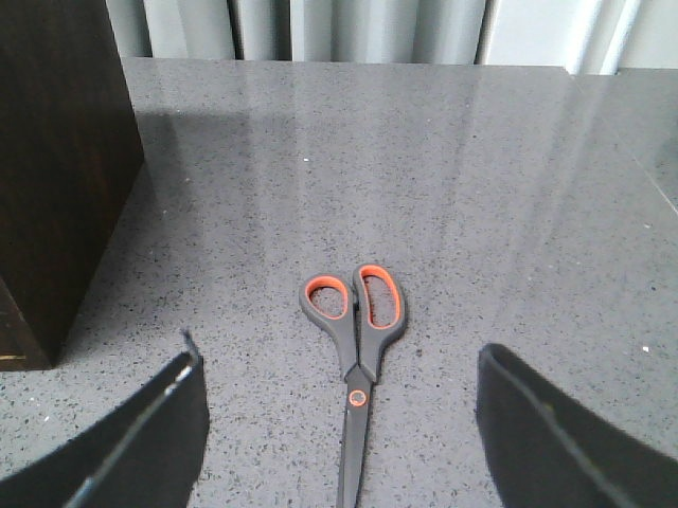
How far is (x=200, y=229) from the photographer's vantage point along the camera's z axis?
44.2cm

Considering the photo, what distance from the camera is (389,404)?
1.064 ft

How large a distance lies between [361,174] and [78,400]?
31.1 cm

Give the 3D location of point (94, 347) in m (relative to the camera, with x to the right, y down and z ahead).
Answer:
(-0.165, 0.070, 0.347)

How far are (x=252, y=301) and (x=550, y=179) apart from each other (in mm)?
321

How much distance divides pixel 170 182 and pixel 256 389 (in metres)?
0.24

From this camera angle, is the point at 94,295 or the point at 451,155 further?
the point at 451,155

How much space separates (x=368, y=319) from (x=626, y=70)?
1.922ft

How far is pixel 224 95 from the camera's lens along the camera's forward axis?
0.62 m

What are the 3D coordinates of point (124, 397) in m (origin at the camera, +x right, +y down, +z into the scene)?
(-0.134, 0.095, 0.321)

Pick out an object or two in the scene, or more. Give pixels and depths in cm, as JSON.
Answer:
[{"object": "dark brown glossy wooden cabinet", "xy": [53, 160], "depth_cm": 33.1}, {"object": "speckled grey stone countertop", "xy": [507, 191], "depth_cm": 49.8}]

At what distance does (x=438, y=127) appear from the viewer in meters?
0.58

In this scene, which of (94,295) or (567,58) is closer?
(94,295)

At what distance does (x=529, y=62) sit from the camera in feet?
2.33

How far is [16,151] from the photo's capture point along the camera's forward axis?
11.43 inches

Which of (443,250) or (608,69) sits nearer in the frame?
(443,250)

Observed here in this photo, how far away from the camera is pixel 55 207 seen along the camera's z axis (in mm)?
336

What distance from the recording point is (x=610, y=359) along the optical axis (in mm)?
354
